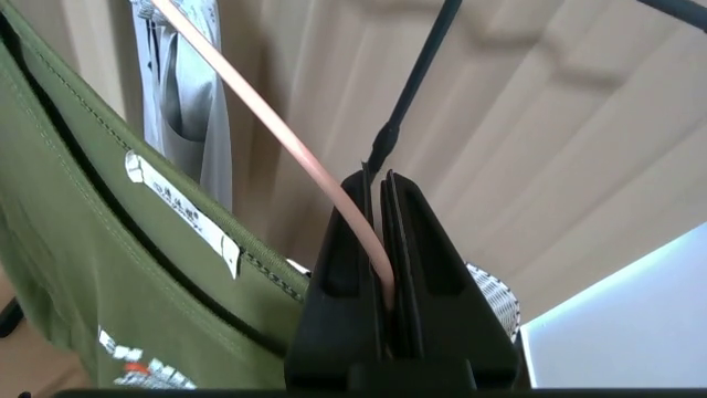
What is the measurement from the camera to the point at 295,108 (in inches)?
32.80

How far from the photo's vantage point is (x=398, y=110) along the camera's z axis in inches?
30.32

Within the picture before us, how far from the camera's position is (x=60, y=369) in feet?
2.830

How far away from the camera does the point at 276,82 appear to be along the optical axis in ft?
2.572

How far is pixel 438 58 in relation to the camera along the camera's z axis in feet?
2.204

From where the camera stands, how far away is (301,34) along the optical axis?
69.1cm

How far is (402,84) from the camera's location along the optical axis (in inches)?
28.61

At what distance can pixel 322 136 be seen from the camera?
880 millimetres
